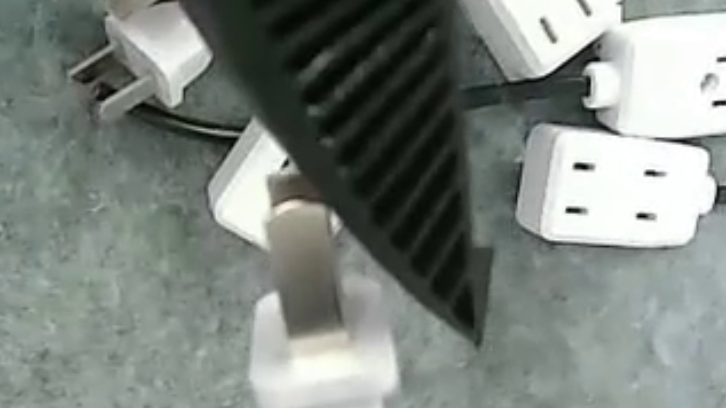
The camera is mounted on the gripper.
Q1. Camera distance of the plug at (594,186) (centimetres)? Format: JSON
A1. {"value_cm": 28.0}

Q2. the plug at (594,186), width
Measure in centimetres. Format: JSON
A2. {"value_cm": 2.9}

